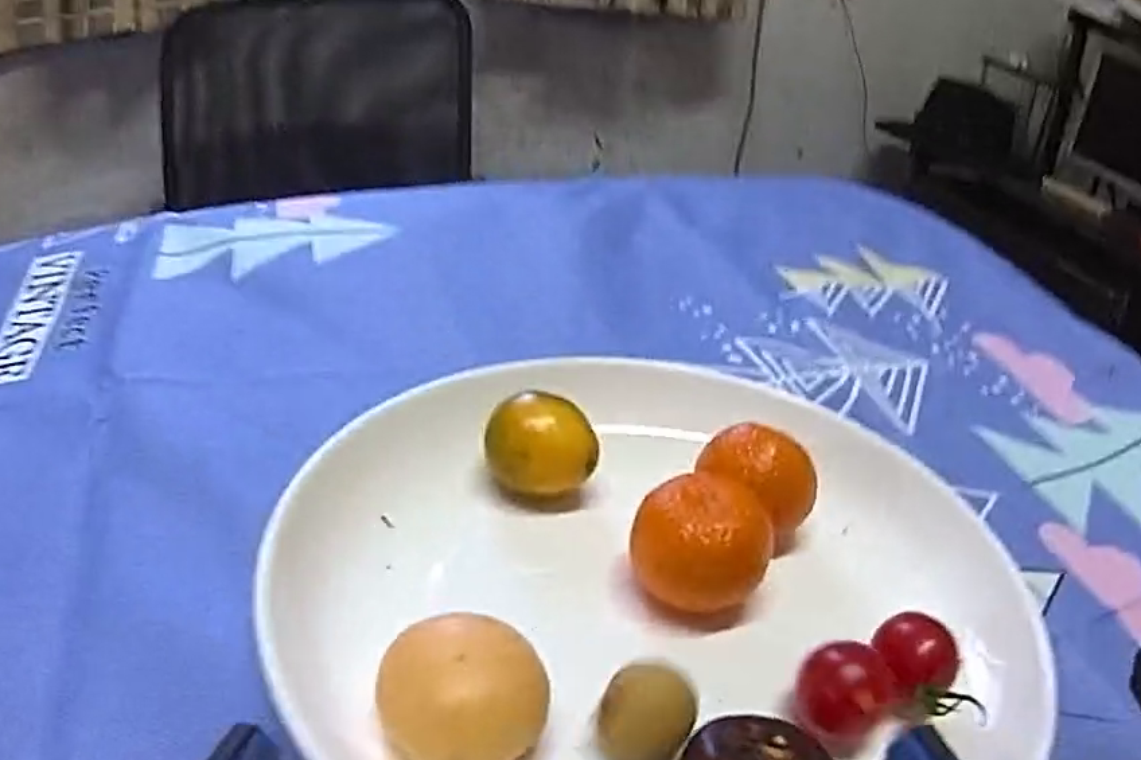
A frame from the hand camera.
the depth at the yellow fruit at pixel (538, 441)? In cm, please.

Approx. 29.3 cm.

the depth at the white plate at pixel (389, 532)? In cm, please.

Approx. 28.5 cm.

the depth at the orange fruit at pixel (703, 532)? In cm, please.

Approx. 25.6 cm.

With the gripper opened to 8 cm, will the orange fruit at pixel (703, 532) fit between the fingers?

Yes.

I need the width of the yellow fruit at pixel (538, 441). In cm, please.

Approx. 4.1 cm.

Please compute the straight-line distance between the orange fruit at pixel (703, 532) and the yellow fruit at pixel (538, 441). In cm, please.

Approx. 7.2 cm.

